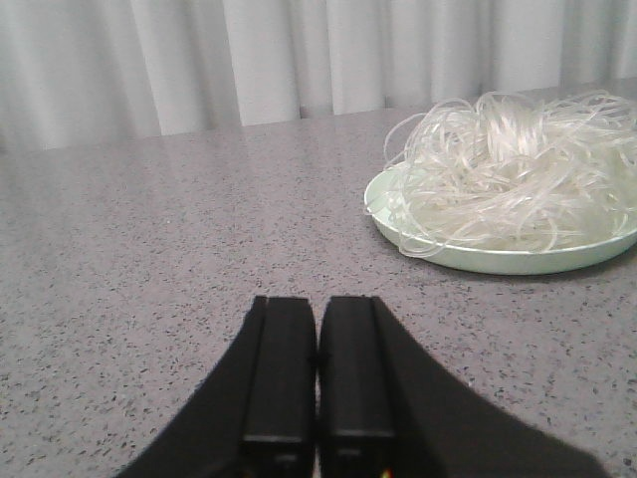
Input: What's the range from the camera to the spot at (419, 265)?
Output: 29.5 centimetres
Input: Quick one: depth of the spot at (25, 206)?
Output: 48.2 centimetres
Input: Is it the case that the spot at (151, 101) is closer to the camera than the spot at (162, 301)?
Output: No
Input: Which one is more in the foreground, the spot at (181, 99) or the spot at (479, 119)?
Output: The spot at (479, 119)
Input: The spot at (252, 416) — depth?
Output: 7.5 centimetres
